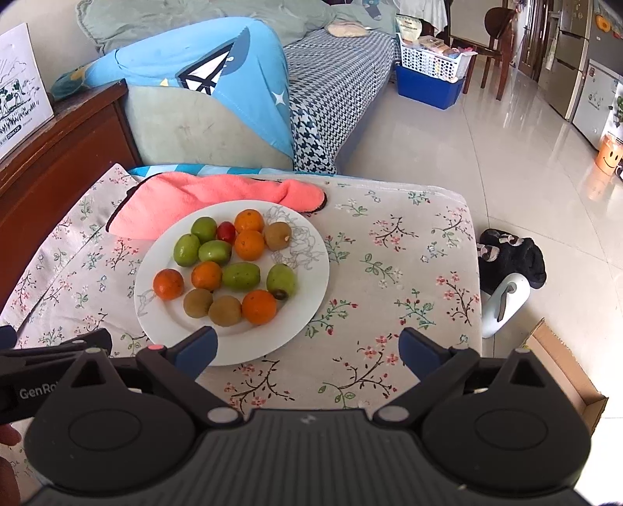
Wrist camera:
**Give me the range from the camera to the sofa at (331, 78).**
25.0 inches

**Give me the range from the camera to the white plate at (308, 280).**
10.7 inches

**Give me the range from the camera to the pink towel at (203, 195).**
14.0 inches

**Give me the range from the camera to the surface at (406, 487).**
1.4 inches

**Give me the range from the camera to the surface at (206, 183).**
14.3 inches

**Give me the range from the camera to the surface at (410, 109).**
53.2 inches

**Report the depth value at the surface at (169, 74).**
13.3 inches

